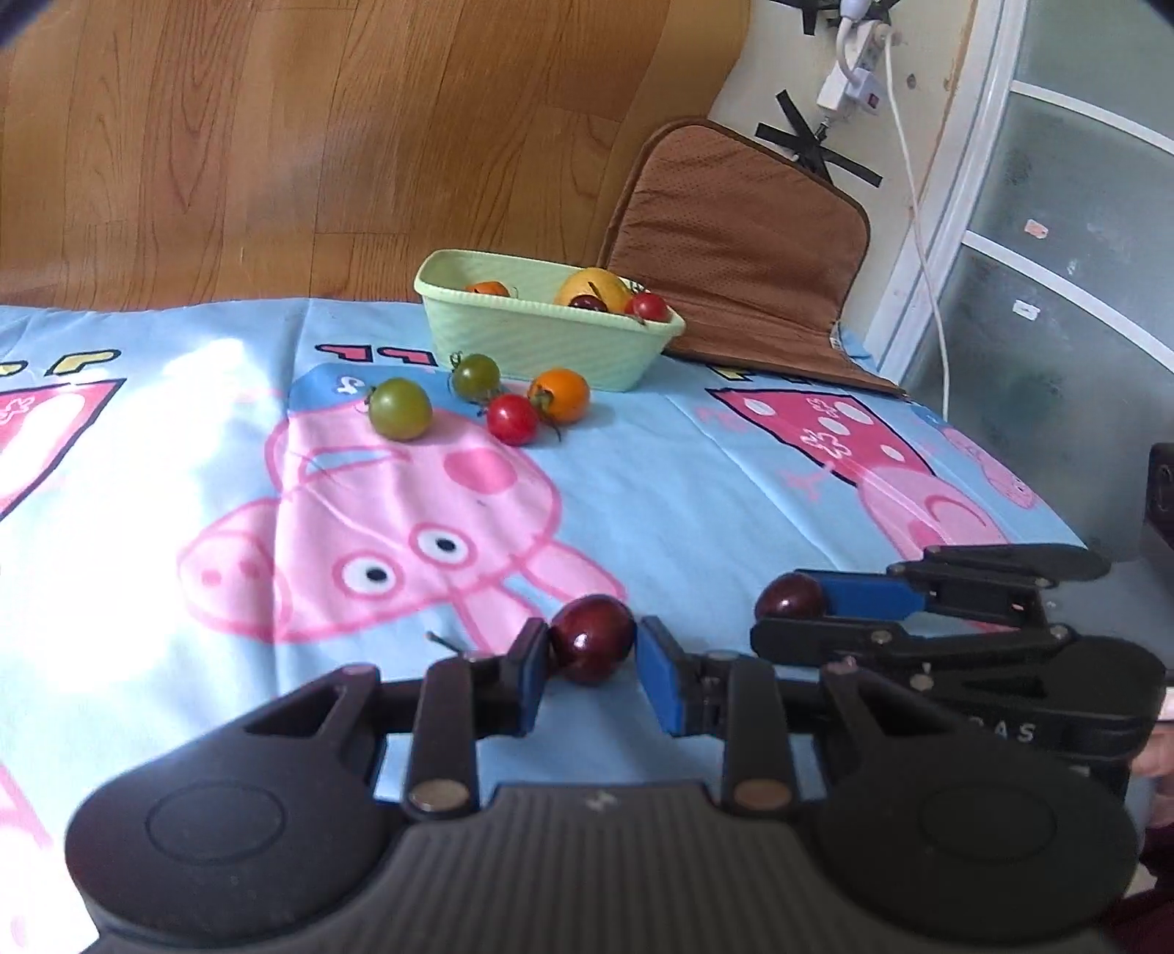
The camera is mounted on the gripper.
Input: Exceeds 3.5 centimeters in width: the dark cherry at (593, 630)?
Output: no
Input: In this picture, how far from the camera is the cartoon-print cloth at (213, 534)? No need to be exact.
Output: 16 centimeters
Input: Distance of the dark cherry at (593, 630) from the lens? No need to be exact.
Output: 14 centimeters
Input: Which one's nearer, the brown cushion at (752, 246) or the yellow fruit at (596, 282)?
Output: the yellow fruit
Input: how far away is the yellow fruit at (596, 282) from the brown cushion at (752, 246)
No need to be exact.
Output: 30 centimeters
